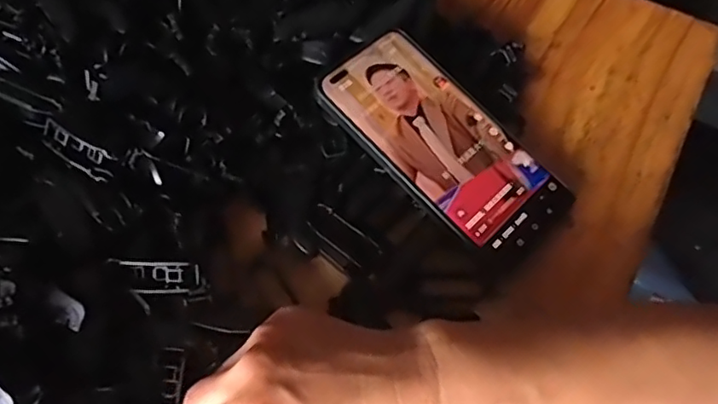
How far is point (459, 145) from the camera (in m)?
0.362
